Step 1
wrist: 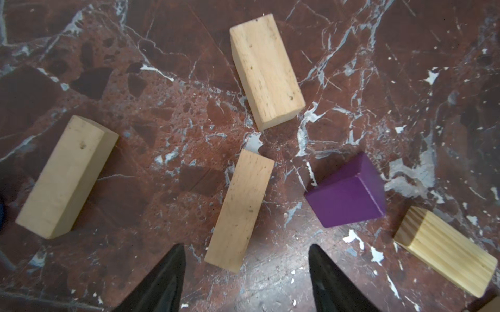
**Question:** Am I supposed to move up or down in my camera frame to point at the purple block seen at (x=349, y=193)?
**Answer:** Up.

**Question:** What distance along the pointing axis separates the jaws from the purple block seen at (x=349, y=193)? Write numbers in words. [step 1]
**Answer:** Twenty-nine millimetres.

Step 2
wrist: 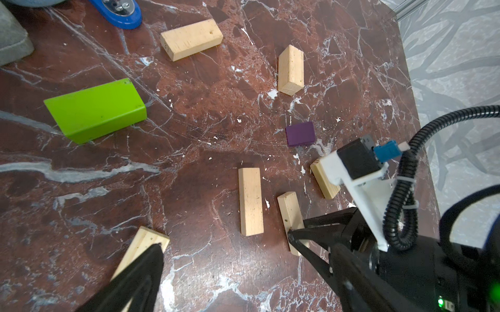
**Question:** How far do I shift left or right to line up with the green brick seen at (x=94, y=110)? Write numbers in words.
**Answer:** One hundred twenty-five millimetres to the left.

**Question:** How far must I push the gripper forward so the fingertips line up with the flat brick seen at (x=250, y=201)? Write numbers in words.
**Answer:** One hundred six millimetres.

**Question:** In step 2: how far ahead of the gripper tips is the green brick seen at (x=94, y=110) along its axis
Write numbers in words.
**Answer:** Eighty-five millimetres.

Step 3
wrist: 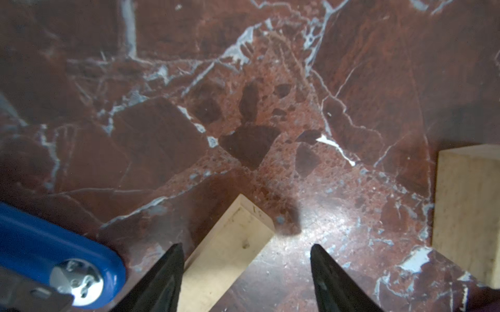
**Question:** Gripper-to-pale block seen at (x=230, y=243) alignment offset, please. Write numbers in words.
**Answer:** Nine millimetres to the left and eight millimetres up.

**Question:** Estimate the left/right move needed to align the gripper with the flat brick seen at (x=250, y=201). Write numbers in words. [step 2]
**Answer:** Four millimetres to the right.

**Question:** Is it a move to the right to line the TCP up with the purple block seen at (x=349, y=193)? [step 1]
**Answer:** Yes.

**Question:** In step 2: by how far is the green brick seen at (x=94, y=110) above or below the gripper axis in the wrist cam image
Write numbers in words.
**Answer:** Fifty-five millimetres up.

